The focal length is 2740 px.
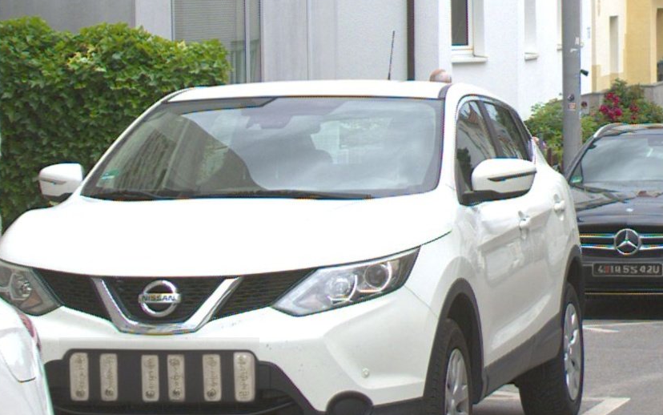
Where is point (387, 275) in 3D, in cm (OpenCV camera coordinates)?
(20, 24, 968)

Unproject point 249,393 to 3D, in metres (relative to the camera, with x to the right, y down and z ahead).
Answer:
(-0.28, 0.64, 9.52)

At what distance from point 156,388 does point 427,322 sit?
0.98 meters

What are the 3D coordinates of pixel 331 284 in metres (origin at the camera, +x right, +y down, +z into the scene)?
(0.00, 0.27, 9.65)

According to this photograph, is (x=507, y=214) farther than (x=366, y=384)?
Yes

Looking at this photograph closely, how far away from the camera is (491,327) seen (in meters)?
10.5

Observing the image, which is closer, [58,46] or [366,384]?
[366,384]

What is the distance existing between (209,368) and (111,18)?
13.3 m

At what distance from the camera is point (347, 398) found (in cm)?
950

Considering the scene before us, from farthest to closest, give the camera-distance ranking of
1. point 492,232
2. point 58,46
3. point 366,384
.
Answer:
point 58,46 > point 492,232 > point 366,384

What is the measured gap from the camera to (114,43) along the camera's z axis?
19.6 metres

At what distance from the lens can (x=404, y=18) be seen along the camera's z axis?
36311 mm

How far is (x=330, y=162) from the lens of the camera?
12887mm

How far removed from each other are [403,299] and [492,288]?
2.50ft

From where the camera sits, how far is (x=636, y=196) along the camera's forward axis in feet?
66.4

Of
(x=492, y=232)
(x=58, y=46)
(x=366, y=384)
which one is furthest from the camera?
(x=58, y=46)

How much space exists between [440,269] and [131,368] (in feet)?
3.79

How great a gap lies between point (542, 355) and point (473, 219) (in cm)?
90

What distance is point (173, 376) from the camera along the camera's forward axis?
958 cm

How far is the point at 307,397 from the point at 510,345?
1459 millimetres

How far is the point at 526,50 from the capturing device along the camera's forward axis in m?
37.3

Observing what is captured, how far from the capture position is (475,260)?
1020 cm
